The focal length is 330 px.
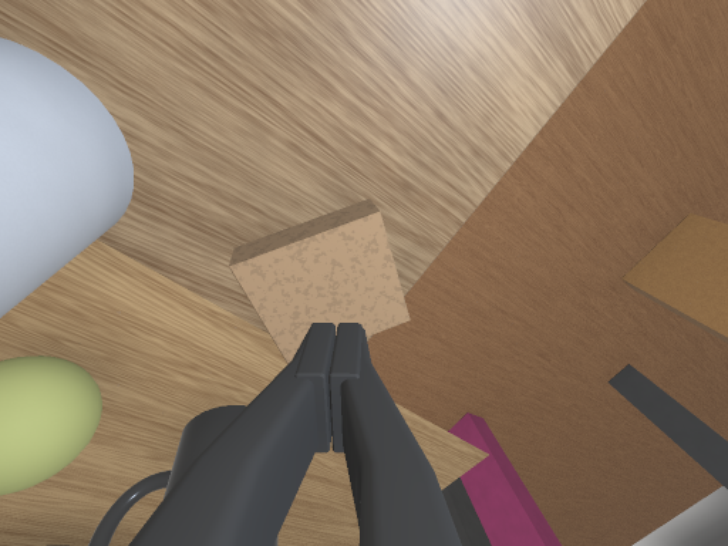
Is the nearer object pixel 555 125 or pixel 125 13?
pixel 125 13

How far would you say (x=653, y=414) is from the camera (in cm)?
140.6

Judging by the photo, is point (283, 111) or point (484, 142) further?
point (484, 142)

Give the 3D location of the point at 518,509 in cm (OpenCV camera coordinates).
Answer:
(53.4, 81.9, 113.1)

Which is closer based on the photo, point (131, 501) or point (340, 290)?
point (340, 290)

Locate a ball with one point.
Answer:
(43, 418)

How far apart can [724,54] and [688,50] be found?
0.426ft

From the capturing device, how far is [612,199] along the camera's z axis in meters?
1.063

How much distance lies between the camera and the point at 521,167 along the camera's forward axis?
0.934 m

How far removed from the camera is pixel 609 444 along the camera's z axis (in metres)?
1.932

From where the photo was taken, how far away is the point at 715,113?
990mm

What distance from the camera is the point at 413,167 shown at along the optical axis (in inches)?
6.80

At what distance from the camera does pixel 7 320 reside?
16.5 cm

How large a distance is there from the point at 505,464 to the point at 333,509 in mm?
1246

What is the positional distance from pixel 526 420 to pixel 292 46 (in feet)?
6.127

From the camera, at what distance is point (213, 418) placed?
215mm

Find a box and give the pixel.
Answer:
[322, 276]

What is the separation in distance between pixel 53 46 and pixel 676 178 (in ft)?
4.953

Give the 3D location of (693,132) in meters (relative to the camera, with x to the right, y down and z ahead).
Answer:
(1.014, -0.432, 1.007)
